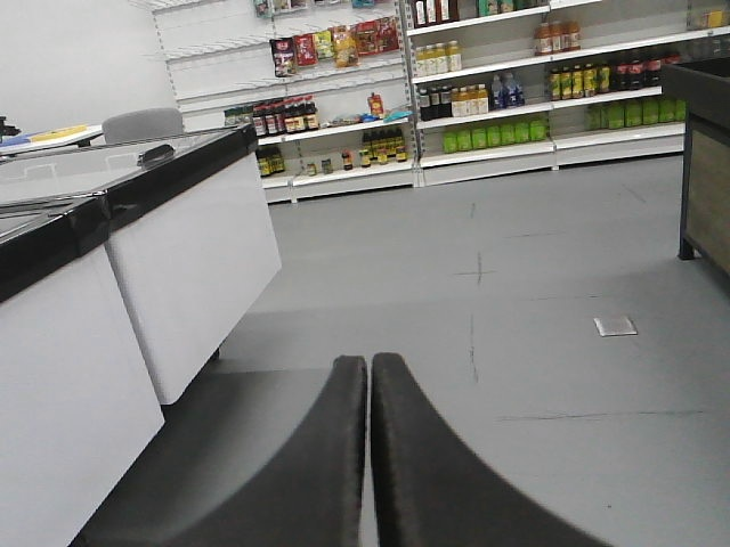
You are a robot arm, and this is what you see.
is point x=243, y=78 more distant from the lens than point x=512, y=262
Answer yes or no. yes
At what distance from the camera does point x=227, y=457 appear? 160cm
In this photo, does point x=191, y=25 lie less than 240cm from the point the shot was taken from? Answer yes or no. no
